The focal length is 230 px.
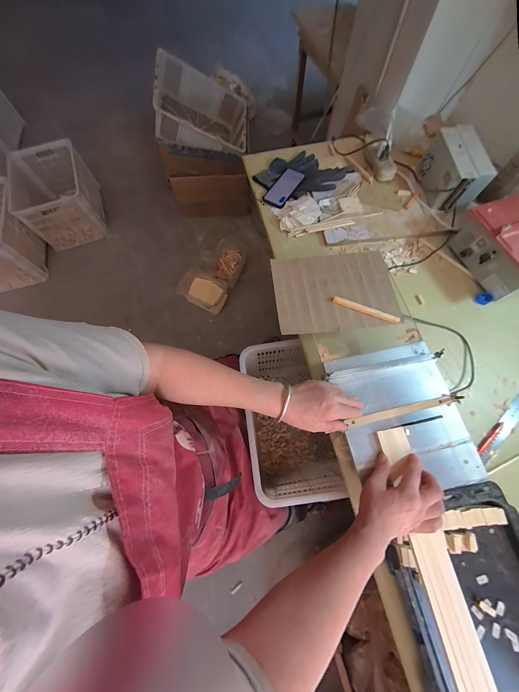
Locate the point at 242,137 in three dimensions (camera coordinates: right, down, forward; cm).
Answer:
(-9.2, -114.1, 126.3)

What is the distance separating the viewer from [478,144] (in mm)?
653

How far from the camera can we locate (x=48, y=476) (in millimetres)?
170

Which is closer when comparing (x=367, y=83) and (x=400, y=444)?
(x=400, y=444)

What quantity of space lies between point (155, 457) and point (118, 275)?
1511mm

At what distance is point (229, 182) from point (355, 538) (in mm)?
1738

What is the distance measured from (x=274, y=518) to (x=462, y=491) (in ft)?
1.377

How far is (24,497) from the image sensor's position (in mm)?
159

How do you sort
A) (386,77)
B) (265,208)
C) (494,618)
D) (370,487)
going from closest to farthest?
(370,487), (494,618), (265,208), (386,77)

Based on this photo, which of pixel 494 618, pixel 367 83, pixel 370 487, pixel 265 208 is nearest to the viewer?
pixel 370 487

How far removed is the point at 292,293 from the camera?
0.543m

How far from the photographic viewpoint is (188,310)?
1408mm

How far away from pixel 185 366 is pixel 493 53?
1.268m

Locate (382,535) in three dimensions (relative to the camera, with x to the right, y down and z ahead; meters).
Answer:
(0.179, 0.276, 0.336)

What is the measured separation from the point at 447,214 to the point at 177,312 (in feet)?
4.258

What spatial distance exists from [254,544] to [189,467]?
1.310ft

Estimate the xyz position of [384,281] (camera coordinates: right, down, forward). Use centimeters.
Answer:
(29.7, -15.2, 54.8)

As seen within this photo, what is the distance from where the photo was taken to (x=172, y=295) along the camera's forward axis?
1.368 metres

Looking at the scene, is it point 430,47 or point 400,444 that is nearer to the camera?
point 400,444

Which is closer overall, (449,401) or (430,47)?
(449,401)

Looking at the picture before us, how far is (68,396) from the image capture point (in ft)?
0.626

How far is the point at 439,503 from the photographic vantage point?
1.190ft

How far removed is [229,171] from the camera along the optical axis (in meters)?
1.369
